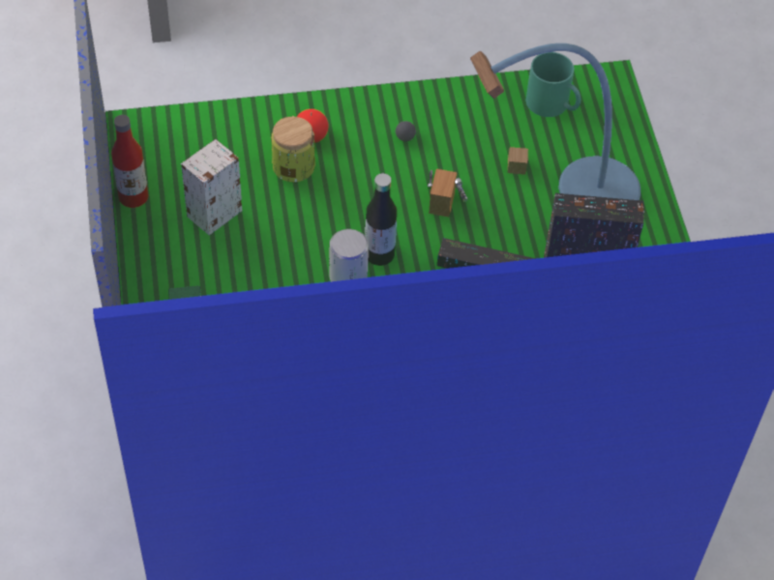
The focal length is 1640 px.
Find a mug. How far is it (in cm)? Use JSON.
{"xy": [550, 85], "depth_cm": 340.2}
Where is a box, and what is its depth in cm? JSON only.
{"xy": [593, 224], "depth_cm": 308.0}
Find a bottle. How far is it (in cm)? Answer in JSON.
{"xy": [381, 223], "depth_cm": 312.9}
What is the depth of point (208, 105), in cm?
347.1
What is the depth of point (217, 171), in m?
3.152
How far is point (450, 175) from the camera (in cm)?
329.7
